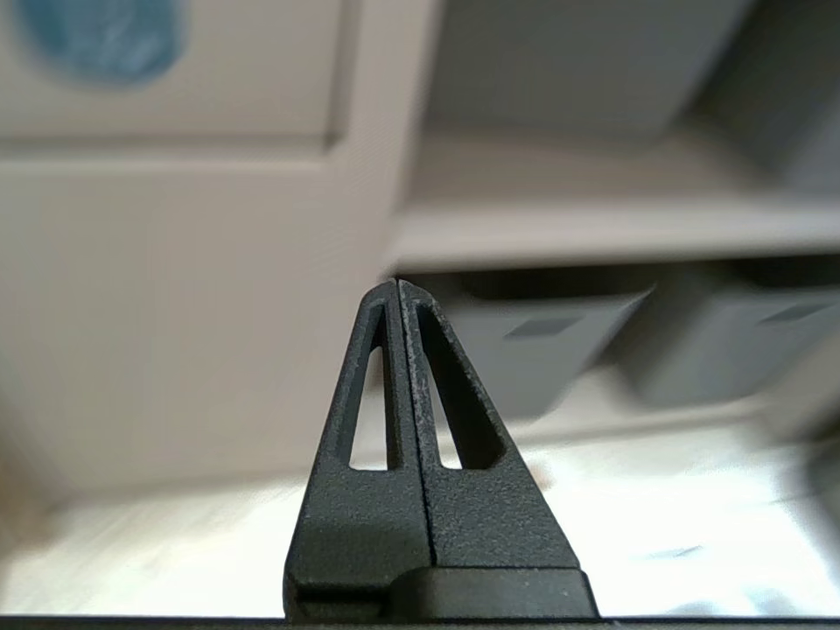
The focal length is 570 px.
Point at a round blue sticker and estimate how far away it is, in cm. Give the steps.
Position in the image: (94, 34)
Edges: (24, 43), (183, 43)
Size in the image = 183 - 24 = 159 px
Physical size ≈ 9.5 cm
Distance from the camera = focal length × physical size / size in the image = 570 × 9.5 / 159 = 34.1 cm
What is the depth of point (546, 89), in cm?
65.5
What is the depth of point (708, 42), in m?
0.601
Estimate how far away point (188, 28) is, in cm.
35.6
